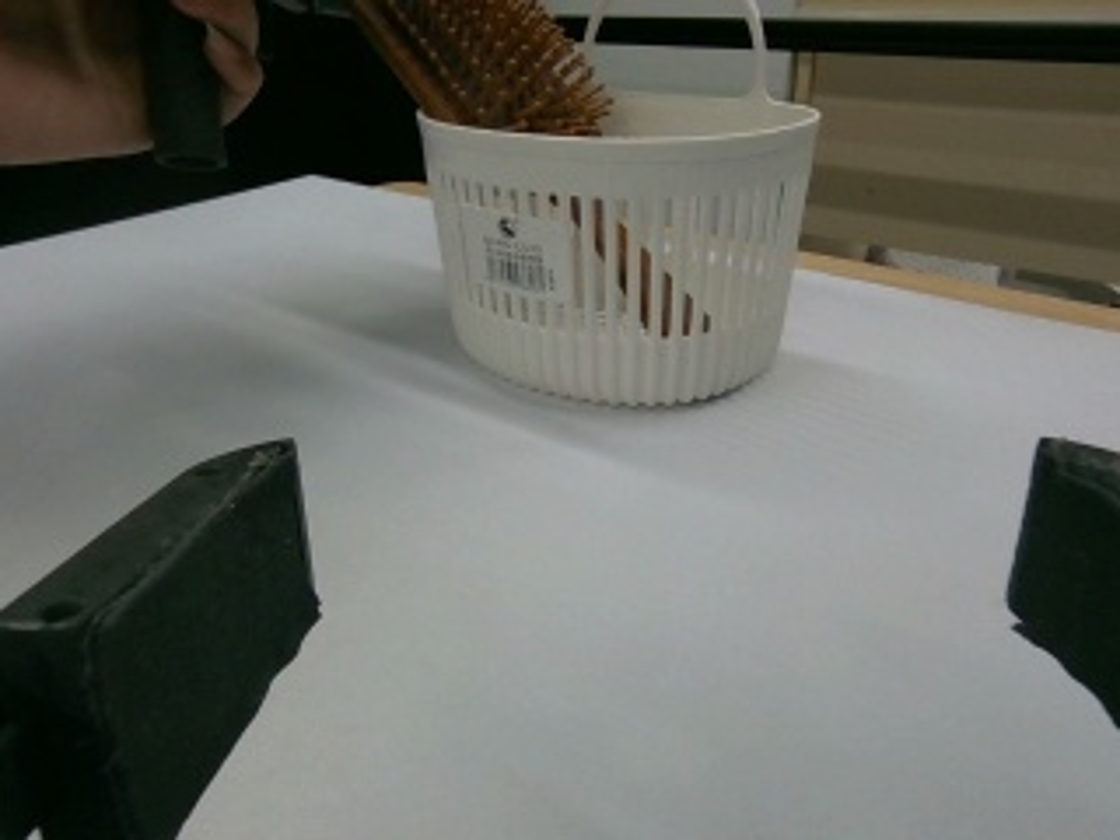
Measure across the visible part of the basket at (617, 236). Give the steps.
True size: about 15.4 cm
Opposite edges: (448, 299), (810, 169)
Size in the image = sqrt((810 - 448)^2 + (299 - 169)^2) = 385 px
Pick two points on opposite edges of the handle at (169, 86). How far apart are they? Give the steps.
True size: about 2.6 cm
Opposite edges: (144, 89), (217, 81)
Size in the image = sqrt((217 - 144)^2 + (89 - 81)^2) = 73 px
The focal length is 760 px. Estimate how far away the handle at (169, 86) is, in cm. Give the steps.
Depth = focal length * true size / size in the image = 760 * 2.6 / 73 = 27.1 cm
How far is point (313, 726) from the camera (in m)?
0.174
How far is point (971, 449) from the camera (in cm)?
27.5
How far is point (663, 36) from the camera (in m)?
1.172
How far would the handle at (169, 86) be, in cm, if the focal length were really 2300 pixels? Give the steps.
Depth = focal length * true size / size in the image = 2300 * 2.6 / 73 = 81.9 cm
